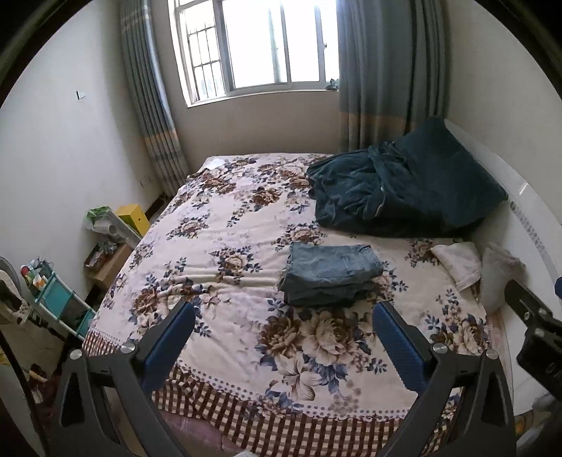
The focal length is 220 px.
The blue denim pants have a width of 292 mm.
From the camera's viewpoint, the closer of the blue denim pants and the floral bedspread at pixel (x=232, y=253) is the blue denim pants.
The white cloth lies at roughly 705 mm from the camera.
